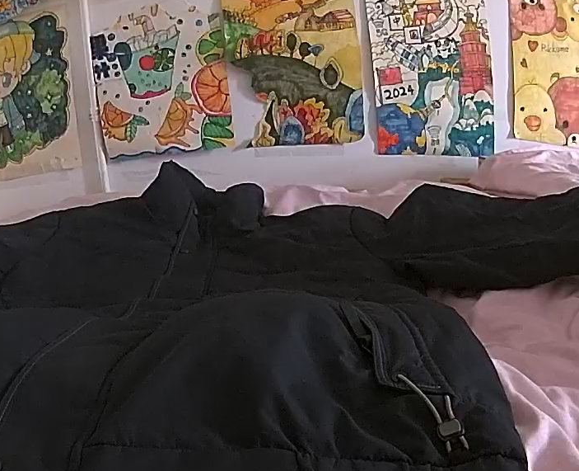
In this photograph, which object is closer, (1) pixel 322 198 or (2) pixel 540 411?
(2) pixel 540 411

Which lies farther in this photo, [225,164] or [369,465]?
[225,164]

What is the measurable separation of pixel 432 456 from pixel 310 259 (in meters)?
0.401

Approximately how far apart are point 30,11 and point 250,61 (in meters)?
0.472

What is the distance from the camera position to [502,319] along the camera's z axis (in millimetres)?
455

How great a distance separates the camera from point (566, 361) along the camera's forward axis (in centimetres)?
33.7

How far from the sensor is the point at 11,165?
0.969 metres

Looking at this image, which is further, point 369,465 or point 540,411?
point 540,411

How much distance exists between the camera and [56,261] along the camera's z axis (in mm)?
581

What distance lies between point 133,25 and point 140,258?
544 millimetres

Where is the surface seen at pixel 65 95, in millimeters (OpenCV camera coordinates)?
(-439, -310, 939)

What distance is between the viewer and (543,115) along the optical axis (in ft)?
3.229

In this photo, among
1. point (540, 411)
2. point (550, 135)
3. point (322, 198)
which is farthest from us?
point (550, 135)

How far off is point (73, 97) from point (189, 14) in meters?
0.285

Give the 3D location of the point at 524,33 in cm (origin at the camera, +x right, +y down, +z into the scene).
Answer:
(50.0, -45.7, 93.6)

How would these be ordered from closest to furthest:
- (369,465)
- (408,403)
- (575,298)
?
(369,465), (408,403), (575,298)

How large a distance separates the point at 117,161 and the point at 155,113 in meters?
0.126

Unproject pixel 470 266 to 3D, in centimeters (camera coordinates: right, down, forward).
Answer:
(20.8, 2.6, 55.4)

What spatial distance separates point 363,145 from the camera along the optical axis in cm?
100.3

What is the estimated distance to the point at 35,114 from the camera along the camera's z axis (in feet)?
3.096

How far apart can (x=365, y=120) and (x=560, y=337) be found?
0.685m

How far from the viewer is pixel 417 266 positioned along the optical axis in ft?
1.918

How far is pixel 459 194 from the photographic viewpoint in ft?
2.236
